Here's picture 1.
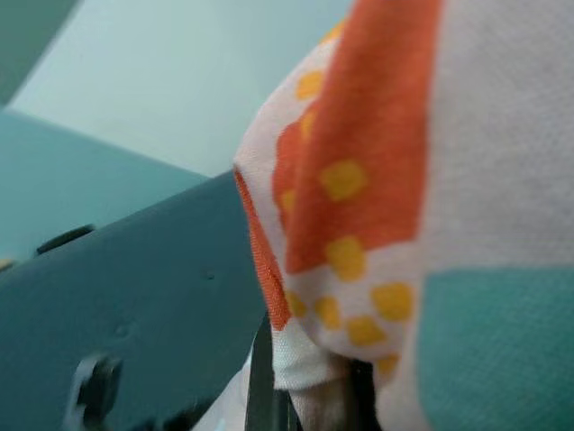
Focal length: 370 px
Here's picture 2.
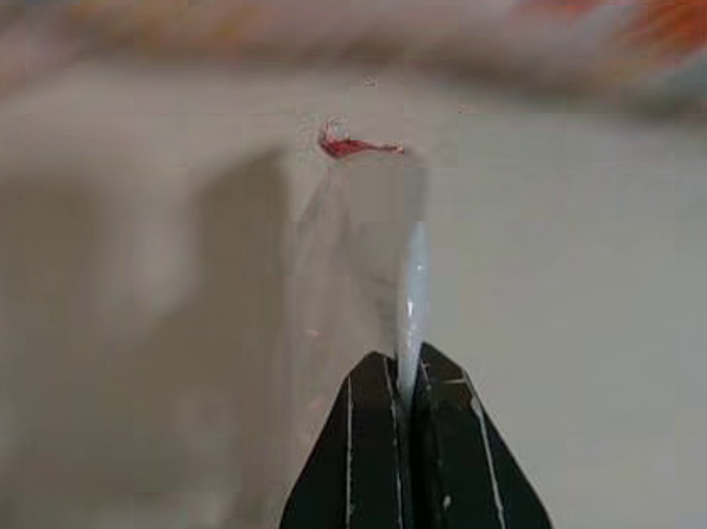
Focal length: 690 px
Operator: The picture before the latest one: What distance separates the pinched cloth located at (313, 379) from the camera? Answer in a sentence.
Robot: The depth is 0.063 m.
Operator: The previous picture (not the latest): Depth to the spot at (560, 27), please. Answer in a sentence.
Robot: That's 0.045 m.
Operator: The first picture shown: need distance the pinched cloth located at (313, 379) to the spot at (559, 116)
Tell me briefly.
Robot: About 0.051 m.
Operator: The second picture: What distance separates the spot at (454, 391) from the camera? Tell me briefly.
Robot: 0.088 m from the camera.
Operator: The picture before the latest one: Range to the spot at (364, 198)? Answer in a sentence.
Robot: That's 0.049 m.
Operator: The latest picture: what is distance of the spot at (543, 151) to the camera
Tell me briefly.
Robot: Estimated at 0.274 m.
